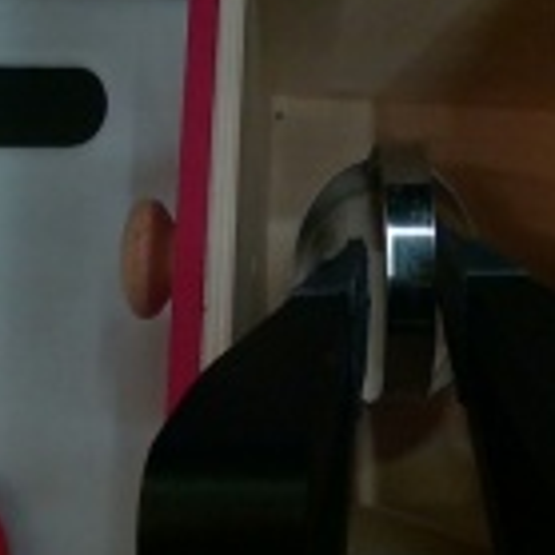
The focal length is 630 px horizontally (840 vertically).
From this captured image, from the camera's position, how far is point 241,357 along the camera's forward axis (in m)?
0.09

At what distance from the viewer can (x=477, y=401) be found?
0.378ft

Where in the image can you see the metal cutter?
(401, 205)

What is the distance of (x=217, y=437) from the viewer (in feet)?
0.26

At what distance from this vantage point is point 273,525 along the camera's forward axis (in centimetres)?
7.4

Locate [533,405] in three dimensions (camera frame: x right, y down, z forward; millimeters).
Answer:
(34, 13, 82)

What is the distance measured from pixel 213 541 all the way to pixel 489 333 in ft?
0.17

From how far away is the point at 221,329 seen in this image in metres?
0.12

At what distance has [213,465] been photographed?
76 mm

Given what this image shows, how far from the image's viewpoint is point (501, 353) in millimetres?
94

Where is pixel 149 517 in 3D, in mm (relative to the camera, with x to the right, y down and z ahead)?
(-14, 20, 76)

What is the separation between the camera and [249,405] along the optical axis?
0.272ft
